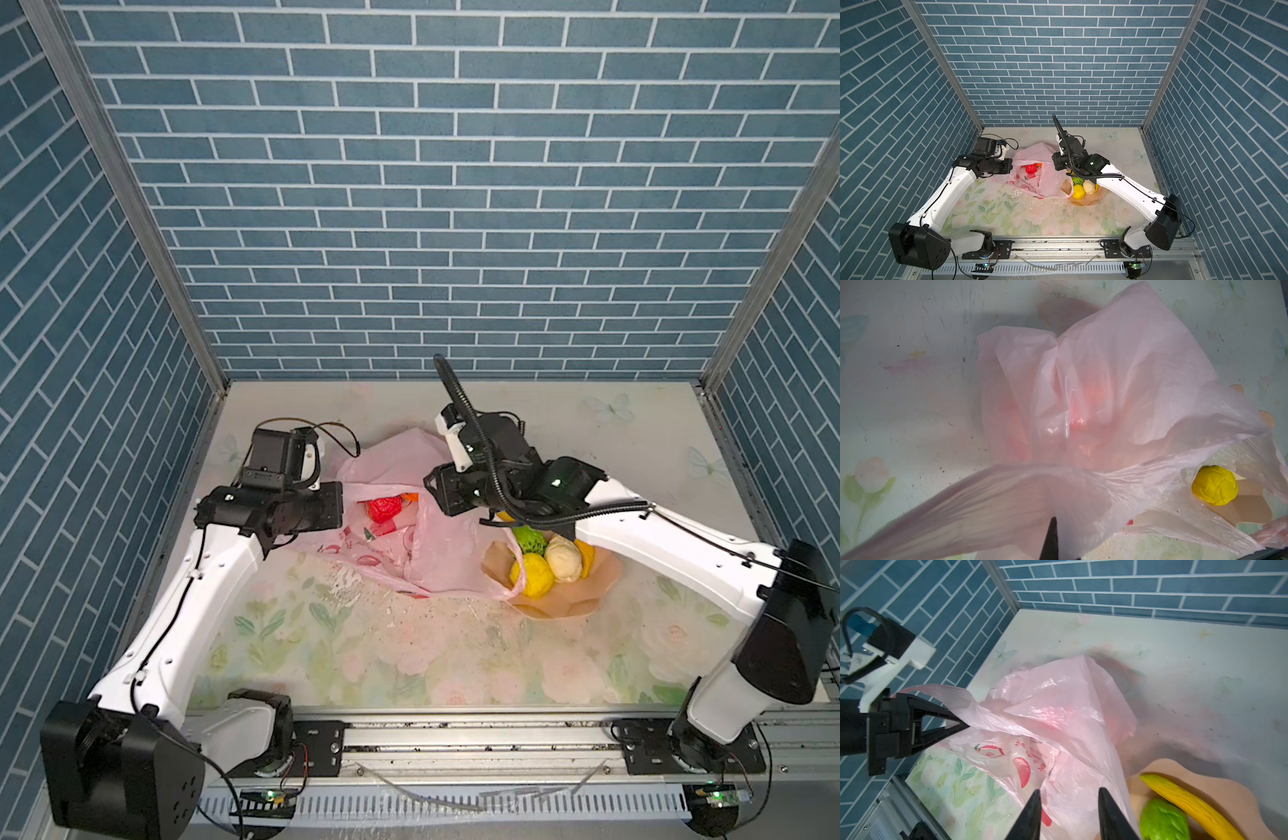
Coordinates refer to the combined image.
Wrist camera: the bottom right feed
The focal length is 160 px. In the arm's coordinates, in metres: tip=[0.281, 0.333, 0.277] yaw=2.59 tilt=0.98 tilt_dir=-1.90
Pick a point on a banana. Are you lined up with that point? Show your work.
Banana: at (1189, 804)
Going straight down, the gripper lands at: (1106, 793)
Error right in the picture ≈ 0.124 m
Error up in the picture ≈ -0.014 m
Picture right, in the arm's axes = (cos(yaw), sin(yaw)) = (cos(2.59), sin(2.59)) = (-0.852, 0.524)
Picture up, in the arm's axes = (-sin(yaw), cos(yaw)) = (-0.524, -0.852)
Move = error right · picture right + error up · picture up = 0.124 · (-0.852, 0.524) + (-0.014) · (-0.524, -0.852) = (-0.098, 0.077) m
New position = tip + move = (0.281, 0.333) + (-0.098, 0.077) = (0.183, 0.410) m
Distance to move = √((-0.098)² + 0.077²) = 0.125 m
Lined up (within 0.02 m)? 0.125 ≥ 0.02, so no
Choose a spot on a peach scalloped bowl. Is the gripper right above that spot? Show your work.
Peach scalloped bowl: at (1228, 790)
Going straight down, the gripper lands at: (1106, 793)
Error right in the picture ≈ 0.181 m
Error up in the picture ≈ 0.003 m
Picture right, in the arm's axes = (cos(yaw), sin(yaw)) = (cos(2.59), sin(2.59)) = (-0.852, 0.524)
Picture up, in the arm's axes = (-sin(yaw), cos(yaw)) = (-0.524, -0.852)
Move = error right · picture right + error up · picture up = 0.181 · (-0.852, 0.524) + 0.003 · (-0.524, -0.852) = (-0.156, 0.092) m
New position = tip + move = (0.281, 0.333) + (-0.156, 0.092) = (0.125, 0.425) m
Distance to move = √((-0.156)² + 0.092²) = 0.181 m
Lined up (within 0.02 m)? 0.181 ≥ 0.02, so no
